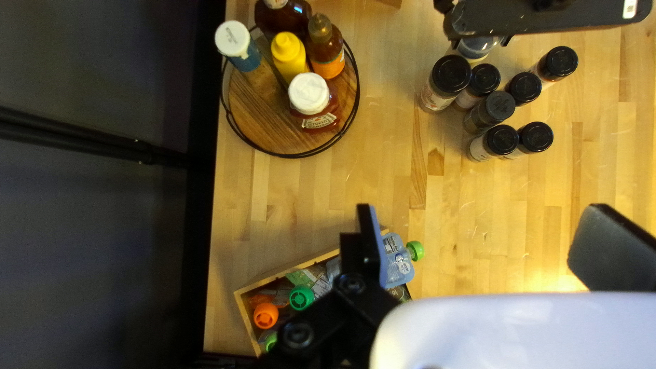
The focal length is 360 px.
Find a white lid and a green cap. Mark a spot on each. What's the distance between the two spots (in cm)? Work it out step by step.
White lid: at (308, 86), depth: about 47.2 cm
Green cap: at (301, 295), depth: about 47.9 cm
Difference in the image plane: about 27.7 cm
Depth difference = 47.9 - 47.2 = 0.7 cm
Total distance = sqrt(difference in the image plane^2 + depth difference^2) = sqrt(27.7^2 + 0.7^2) = 27.7 cm
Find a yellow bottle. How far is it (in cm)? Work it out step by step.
Position in the image: (288, 49)
Edges: (274, 63), (304, 46)
Apparent size = sqrt((304 - 274)^2 + (63 - 46)^2) = 34 px
Physical size: about 4.8 cm
Depth = focal length * physical size / apparent size = 360 * 4.8 / 34 = 50.8 cm
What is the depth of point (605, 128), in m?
0.60
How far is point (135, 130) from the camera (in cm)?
69.3
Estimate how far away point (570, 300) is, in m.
0.08
